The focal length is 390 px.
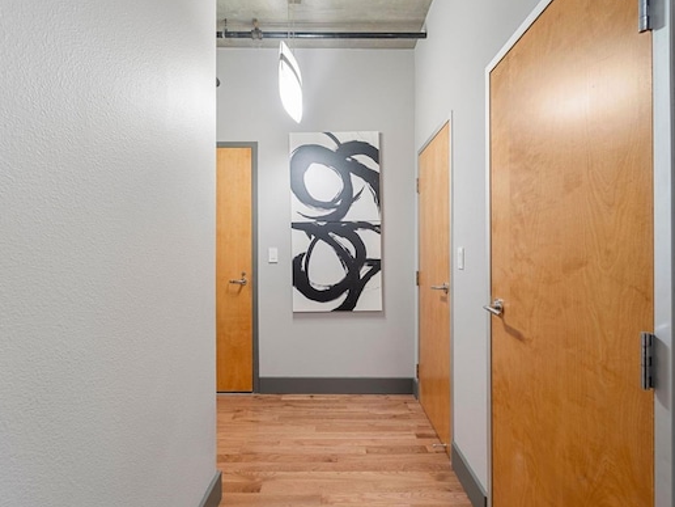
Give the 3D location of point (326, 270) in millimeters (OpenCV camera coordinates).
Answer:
(-86, 136, 3167)

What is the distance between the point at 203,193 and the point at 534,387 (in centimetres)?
142

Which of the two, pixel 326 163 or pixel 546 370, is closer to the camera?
pixel 546 370

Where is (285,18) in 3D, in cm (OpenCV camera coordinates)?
(-37, -167, 282)

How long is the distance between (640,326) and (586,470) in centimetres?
43

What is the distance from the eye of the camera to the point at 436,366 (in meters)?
2.52

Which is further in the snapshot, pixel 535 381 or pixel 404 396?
pixel 404 396

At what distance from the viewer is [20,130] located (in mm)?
722

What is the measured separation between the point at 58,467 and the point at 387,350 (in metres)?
2.60

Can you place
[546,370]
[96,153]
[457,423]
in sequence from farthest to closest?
[457,423] → [546,370] → [96,153]

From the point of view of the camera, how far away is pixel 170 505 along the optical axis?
1328 mm

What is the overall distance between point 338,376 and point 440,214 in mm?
1597

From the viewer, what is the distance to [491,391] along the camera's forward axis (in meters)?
1.58

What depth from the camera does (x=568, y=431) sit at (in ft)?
3.51

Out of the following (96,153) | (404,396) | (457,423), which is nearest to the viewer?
(96,153)

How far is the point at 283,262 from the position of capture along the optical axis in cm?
321

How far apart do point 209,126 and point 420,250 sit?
71.5 inches

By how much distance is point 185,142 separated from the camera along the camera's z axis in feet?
4.78

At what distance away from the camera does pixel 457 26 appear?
2.05m

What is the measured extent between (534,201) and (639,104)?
45 cm

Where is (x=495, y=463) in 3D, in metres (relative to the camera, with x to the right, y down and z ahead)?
(0.62, 0.83, 1.55)

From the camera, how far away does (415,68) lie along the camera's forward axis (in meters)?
3.13

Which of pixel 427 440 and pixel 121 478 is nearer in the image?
pixel 121 478
